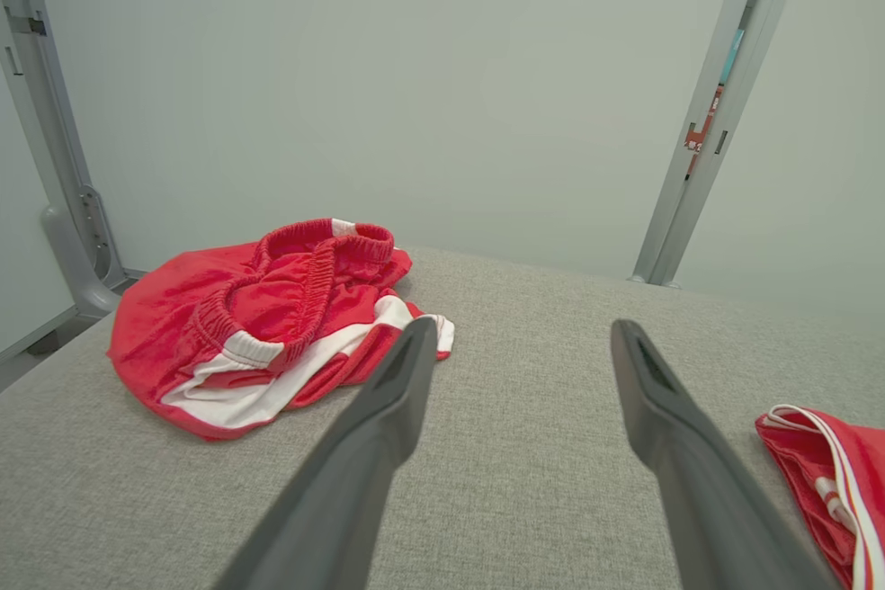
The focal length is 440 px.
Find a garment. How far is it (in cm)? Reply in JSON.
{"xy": [263, 322], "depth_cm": 24.5}
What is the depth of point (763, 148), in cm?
65.3
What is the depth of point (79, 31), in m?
0.613
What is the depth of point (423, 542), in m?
0.194
